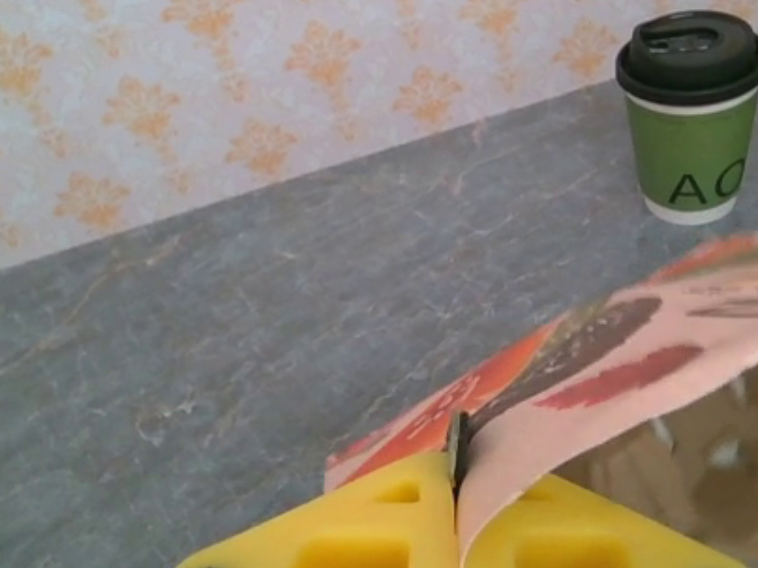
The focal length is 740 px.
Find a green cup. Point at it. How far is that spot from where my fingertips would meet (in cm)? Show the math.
Where the fingertips would meet: at (460, 494), depth ≈ 9.4 cm
Green cup: at (691, 70), depth ≈ 41.4 cm
Forward = object depth - fingertip depth = 41.4 - 9.4 = 32.0 cm
Right of the fingertips ≈ 13.4 cm
Down from the fingertips ≈ -12.0 cm
Distance = sqrt(forward^2 + right^2 + down^2) = sqrt(32.0^2 + 13.4^2 + (-12.0)^2) = 36.7 cm
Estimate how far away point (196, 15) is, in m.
0.534
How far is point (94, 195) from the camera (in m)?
0.591
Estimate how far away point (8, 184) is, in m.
0.568
